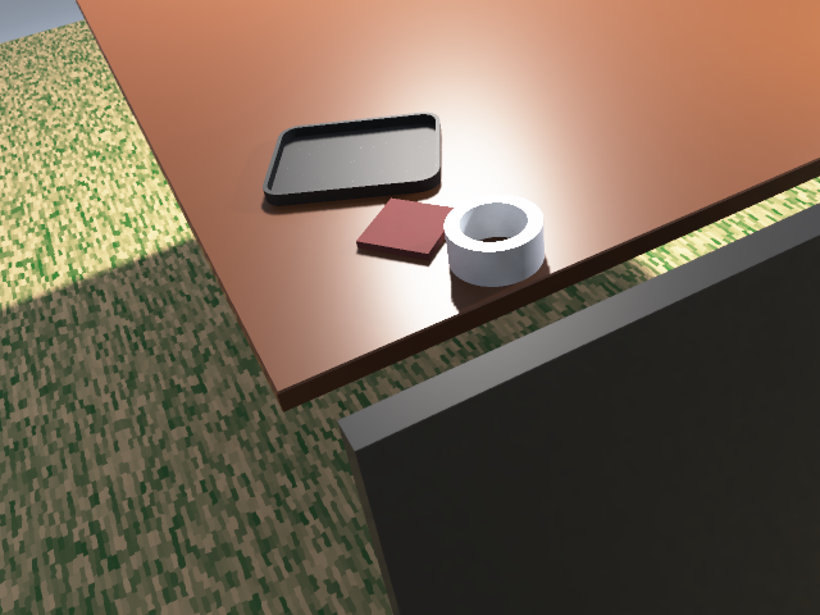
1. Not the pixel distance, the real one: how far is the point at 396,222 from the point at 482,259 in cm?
Approximately 16 cm
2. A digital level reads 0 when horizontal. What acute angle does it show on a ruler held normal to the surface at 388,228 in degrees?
Approximately 90°
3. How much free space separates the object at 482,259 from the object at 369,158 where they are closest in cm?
Approximately 12 cm
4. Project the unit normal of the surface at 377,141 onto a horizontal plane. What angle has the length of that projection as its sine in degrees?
Approximately 0°
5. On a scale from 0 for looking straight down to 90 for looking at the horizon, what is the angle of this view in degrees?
Approximately 50°
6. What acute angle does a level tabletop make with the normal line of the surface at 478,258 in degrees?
Approximately 1°
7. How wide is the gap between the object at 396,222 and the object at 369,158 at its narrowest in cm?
Approximately 2 cm
